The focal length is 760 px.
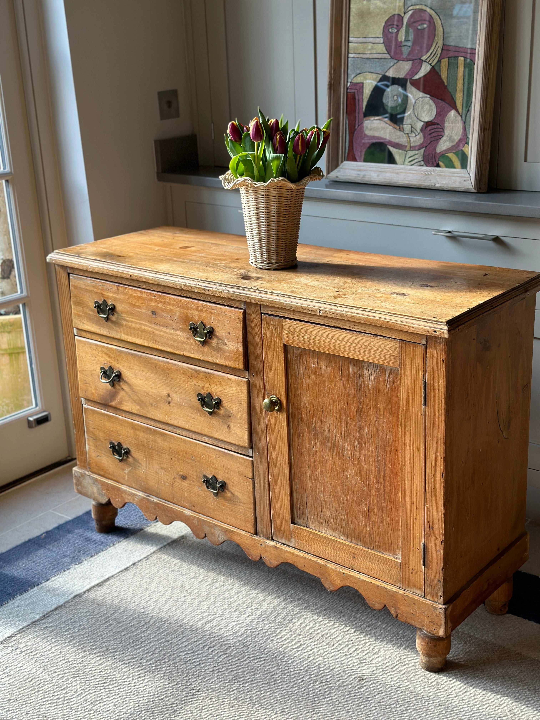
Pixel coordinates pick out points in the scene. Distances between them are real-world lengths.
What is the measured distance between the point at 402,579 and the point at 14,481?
1.56 metres

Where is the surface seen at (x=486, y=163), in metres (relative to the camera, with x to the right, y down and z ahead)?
(0.59, -0.54, 2.08)

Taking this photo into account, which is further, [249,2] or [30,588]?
[249,2]

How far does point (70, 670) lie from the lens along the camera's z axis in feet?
5.86

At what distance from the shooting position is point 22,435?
267cm

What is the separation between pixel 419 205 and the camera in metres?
2.12

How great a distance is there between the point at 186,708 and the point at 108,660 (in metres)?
0.26

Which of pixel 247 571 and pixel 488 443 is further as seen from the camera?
pixel 247 571

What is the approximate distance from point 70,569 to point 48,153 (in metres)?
1.33

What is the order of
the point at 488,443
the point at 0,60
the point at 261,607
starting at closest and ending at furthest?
the point at 488,443 < the point at 261,607 < the point at 0,60

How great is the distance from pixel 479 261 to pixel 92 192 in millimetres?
1264

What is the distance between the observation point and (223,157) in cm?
274

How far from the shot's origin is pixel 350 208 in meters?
2.31

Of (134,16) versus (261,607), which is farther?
(134,16)

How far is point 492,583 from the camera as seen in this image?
1794 millimetres

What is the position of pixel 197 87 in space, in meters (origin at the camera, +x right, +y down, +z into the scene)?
(-0.26, -0.97, 2.72)

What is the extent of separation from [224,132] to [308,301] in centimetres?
131

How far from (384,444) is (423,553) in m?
0.25

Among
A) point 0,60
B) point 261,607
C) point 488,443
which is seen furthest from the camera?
point 0,60

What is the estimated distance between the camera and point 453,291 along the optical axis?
63.7 inches

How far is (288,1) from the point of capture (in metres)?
2.39

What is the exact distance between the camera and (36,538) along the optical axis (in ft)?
7.73

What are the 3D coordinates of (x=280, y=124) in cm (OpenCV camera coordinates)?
(3, -62, 202)
